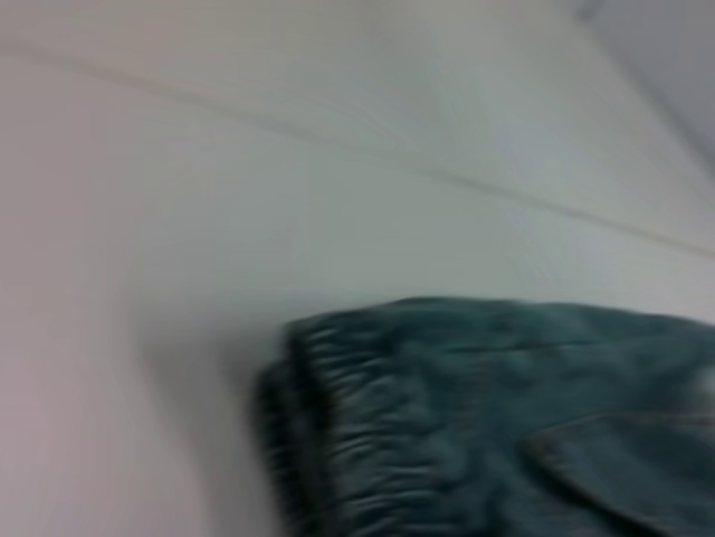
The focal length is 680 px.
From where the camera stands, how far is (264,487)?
0.248 metres

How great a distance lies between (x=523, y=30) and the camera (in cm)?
89.7

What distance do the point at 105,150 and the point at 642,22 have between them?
100.0 centimetres

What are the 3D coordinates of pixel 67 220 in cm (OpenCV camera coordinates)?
(-11.3, -2.0, 27.4)

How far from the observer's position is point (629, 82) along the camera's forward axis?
105.9 centimetres

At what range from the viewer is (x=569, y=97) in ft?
2.682

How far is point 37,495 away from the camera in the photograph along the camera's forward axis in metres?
0.202

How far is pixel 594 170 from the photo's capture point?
69.9 centimetres

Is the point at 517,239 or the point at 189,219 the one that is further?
the point at 517,239

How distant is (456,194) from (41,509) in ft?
1.164

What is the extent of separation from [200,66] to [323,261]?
0.149 m

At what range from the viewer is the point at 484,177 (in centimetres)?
53.5

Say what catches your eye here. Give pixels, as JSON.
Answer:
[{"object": "waist", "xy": [336, 415]}]

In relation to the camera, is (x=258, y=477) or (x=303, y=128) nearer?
(x=258, y=477)

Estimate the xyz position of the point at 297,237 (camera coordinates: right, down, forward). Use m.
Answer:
(-0.027, -0.018, 0.351)

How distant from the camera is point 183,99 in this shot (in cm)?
37.4

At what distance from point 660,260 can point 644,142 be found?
0.300 m

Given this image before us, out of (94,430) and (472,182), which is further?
(472,182)
